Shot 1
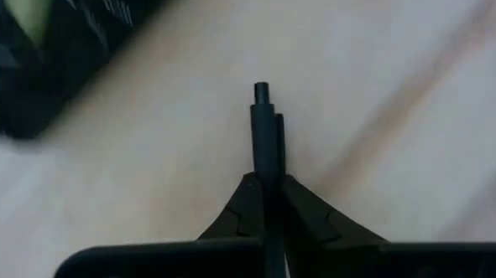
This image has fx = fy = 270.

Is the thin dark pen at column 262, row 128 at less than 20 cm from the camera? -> yep
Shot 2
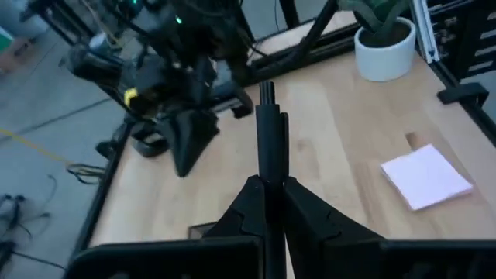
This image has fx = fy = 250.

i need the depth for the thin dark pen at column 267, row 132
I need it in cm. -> 10.1 cm
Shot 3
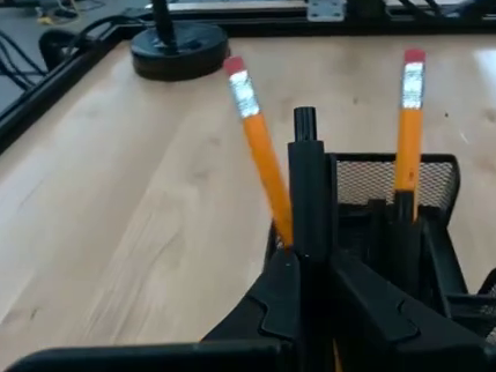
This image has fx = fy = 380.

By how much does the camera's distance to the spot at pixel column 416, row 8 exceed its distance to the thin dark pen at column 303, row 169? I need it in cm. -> 40.9 cm
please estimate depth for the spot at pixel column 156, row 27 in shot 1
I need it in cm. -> 13.7 cm
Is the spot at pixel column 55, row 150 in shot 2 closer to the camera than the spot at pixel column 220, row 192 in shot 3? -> nope
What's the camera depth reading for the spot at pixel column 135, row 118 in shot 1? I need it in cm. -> 13.2 cm
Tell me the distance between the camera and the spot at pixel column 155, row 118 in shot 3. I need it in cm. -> 40.0 cm
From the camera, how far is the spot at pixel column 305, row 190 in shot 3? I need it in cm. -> 10.1 cm
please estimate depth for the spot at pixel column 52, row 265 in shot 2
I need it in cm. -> 169.9 cm
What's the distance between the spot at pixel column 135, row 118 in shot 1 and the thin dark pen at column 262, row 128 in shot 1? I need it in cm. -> 6.5 cm
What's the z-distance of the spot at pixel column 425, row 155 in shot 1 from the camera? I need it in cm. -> 11.8 cm
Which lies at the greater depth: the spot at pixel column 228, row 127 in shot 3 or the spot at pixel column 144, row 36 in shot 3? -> the spot at pixel column 144, row 36 in shot 3
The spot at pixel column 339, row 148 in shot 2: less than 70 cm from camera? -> yep
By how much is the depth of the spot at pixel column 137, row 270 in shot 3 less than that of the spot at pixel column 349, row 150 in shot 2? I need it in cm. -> 15.6 cm
